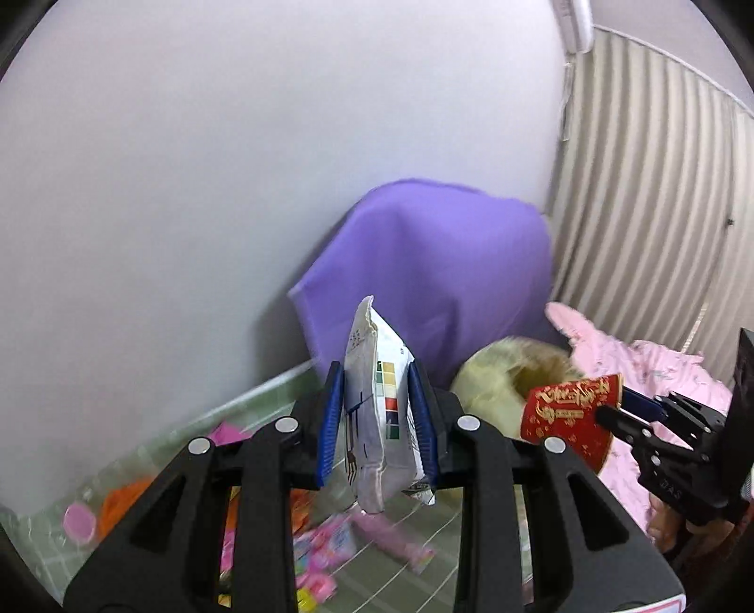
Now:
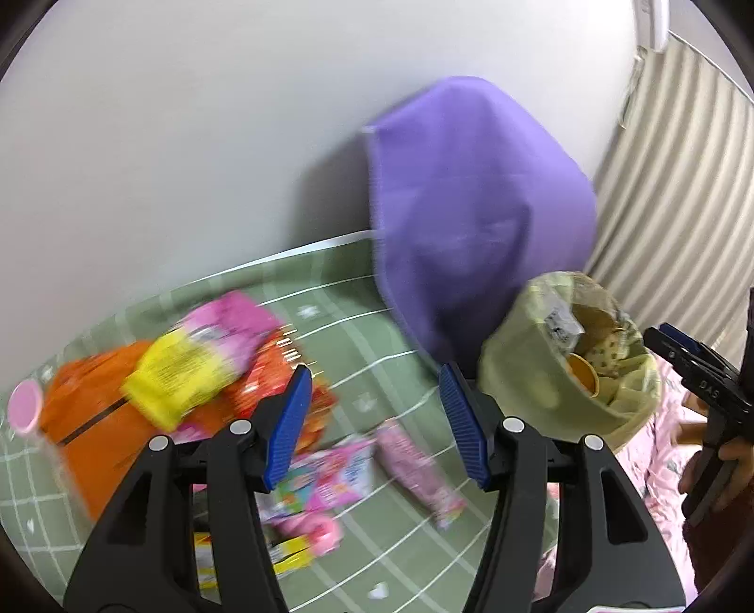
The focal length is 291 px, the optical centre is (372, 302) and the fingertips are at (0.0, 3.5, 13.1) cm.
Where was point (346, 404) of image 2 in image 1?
[323, 494]
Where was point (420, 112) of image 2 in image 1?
[338, 257]
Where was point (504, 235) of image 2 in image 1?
[437, 328]
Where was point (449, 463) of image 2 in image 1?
[416, 522]
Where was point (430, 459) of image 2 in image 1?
[397, 523]
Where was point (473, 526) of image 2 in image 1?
[444, 568]
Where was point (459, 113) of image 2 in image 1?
[375, 239]
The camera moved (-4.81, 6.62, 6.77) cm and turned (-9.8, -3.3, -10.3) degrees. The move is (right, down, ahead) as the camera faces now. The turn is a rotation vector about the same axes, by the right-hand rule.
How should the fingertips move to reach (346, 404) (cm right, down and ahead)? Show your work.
Match in image 1: (323, 494)
Lens distortion: too large to triangulate
Depth ≈ 23.2 cm
Right of the camera ≈ -2.2 cm
Down from the camera ≈ 8.5 cm
Offset = (right, down, depth) - fingertips = (-2.2, 8.5, 23.2) - (0.0, 3.5, 13.1) = (-2.2, 5.0, 10.1) cm
Would the fingertips close on that exact spot? no
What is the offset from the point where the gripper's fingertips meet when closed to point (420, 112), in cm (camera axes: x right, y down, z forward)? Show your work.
Match in image 1: (338, 257)
Lens distortion: too large to triangulate
Depth ≈ 21.2 cm
Right of the camera ≈ 4.2 cm
Down from the camera ≈ -16.5 cm
Offset = (right, down, depth) - fingertips = (4.2, -16.5, 21.2) - (0.0, 3.5, 13.1) = (4.2, -20.0, 8.1) cm
Would the fingertips close on that exact spot? no
